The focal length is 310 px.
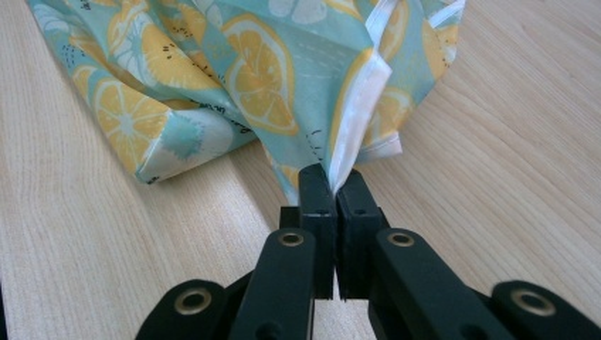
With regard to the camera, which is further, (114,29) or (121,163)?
(114,29)

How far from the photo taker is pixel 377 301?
73mm

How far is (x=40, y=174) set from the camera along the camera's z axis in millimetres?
140

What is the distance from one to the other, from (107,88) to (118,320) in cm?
10.1

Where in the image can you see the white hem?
(355,112)

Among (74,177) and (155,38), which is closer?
(74,177)

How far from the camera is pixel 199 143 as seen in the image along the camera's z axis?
13.9 cm

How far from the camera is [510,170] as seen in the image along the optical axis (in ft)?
0.57

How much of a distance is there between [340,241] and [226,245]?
68 millimetres

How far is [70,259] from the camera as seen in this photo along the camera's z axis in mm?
124

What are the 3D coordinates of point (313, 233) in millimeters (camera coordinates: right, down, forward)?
(4, 16, 81)

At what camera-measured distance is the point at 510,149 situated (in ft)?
0.59

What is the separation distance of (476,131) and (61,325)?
22.5 cm

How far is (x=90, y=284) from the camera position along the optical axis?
0.397 ft

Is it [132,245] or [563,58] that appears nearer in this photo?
[132,245]

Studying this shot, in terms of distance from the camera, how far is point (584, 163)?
181 mm

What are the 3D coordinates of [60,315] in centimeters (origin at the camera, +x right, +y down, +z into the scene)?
(-9.0, 5.4, 11.5)

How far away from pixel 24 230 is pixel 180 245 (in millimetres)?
64
